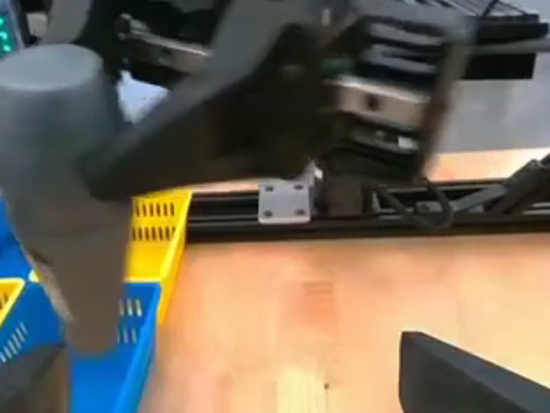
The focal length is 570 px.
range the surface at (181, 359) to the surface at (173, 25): 28cm
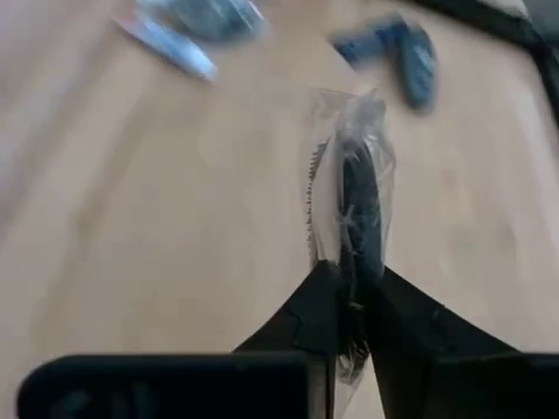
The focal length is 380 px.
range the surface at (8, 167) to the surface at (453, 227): 37cm
